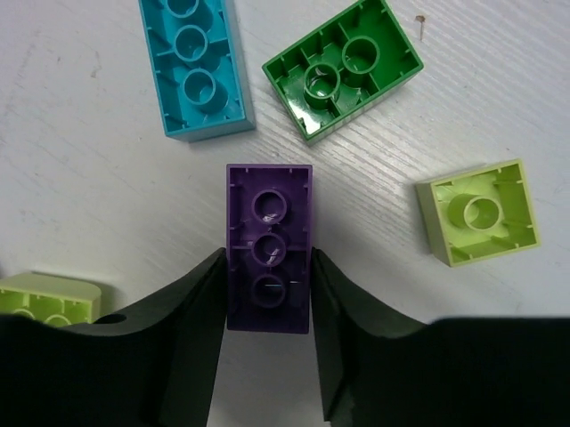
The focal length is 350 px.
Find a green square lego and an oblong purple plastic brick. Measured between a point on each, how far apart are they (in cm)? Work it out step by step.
Green square lego: pixel (477, 211), depth: about 13.1 cm
Oblong purple plastic brick: pixel (270, 196), depth: about 13.1 cm
Offset across the image: about 7.8 cm
Depth offset = 13.1 - 13.1 = 0.0 cm
Distance = sqrt(offset across the image^2 + depth offset^2) = sqrt(7.8^2 + 0.0^2) = 7.8 cm
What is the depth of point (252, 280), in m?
0.133
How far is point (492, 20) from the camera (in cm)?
13.5
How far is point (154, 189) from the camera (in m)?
0.155
